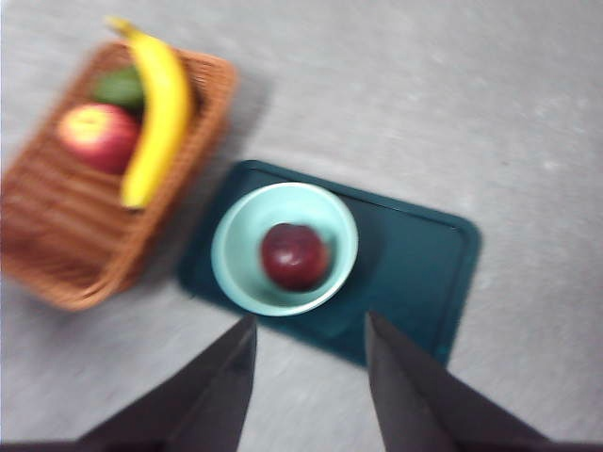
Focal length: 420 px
Query: Which of the red fruit at (x=296, y=258) or the banana would come nearer the other if slid rightward in the camera's view?
Result: the banana
Query: Which direction, right or left, in the camera's frame, would you tell someone to slide the gripper so it sits level with the banana side to side?
Result: left
Query: In pixel coordinates where y counts downward from the top row, which of the banana or the red fruit at (x=296, y=258) has the larger y value?
Result: the red fruit
Query: Hooking the basket at (x=76, y=247) and towing it leftward across the picture would take it which way, away from the centre or toward the centre?
Result: away from the centre
